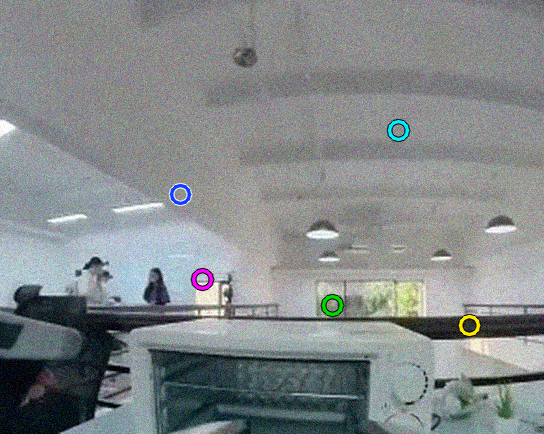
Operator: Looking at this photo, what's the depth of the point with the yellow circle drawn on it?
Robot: 0.73 metres.
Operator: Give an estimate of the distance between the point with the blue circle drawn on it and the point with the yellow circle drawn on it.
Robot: I get 3.32 metres.
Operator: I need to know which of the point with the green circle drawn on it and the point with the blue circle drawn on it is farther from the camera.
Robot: The point with the green circle drawn on it is farther.
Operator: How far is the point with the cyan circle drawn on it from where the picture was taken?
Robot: It's roughly 3.87 metres from the lens.
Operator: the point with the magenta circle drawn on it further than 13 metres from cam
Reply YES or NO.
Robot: NO
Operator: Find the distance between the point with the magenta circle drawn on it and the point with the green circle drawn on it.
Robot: About 2.69 metres apart.
